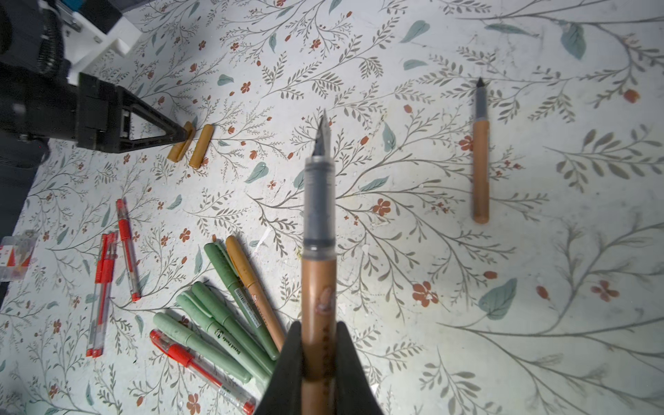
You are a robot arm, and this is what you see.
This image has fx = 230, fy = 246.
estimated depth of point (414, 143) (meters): 0.221
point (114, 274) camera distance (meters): 0.323
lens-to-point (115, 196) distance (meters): 0.365
